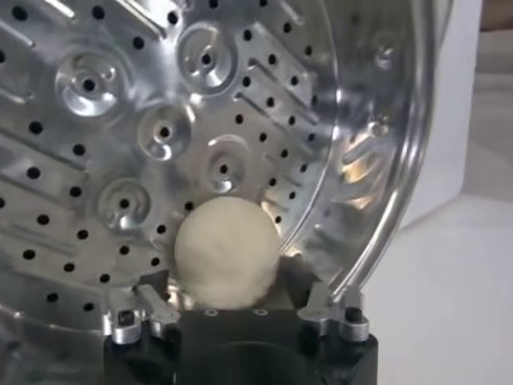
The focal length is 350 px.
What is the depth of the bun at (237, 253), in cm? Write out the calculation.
Physical size ≈ 7.3 cm
Opposite edges: (174, 253), (280, 253)
Size in the image = 280 - 174 = 106 px
Distance from the camera = focal length × physical size / size in the image = 350 × 7.3 / 106 = 24.1 cm
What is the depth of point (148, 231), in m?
0.229
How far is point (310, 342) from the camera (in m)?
0.146
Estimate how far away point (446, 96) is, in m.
0.549
